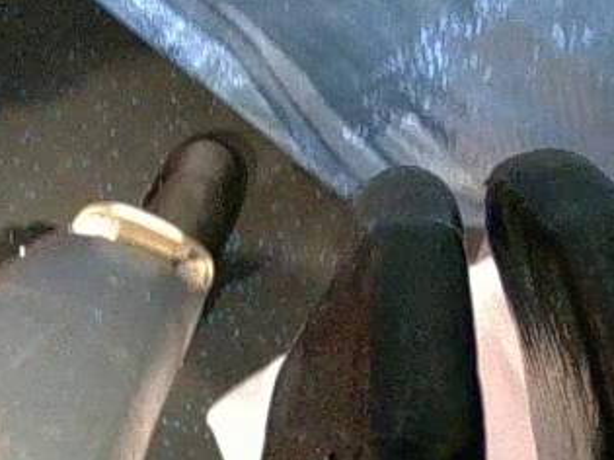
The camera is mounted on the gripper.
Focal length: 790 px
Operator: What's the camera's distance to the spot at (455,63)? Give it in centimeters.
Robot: 19.8 centimeters
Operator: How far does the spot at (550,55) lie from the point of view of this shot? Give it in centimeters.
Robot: 17.2 centimeters
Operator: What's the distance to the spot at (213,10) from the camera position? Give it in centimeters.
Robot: 27.7 centimeters
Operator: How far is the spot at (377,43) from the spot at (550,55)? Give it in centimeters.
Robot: 5.5 centimeters
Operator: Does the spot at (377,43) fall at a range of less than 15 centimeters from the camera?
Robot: Nope
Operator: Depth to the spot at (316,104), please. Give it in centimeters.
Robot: 28.3 centimeters
